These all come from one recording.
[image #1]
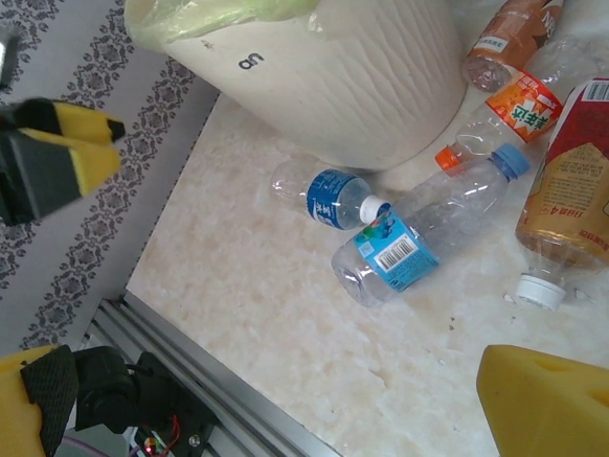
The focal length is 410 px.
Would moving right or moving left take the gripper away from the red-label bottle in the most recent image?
left
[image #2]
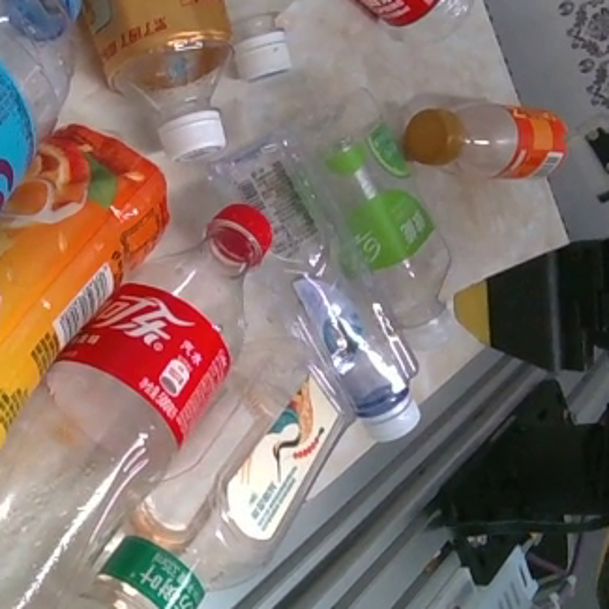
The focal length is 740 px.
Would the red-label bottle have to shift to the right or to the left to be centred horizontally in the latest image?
right
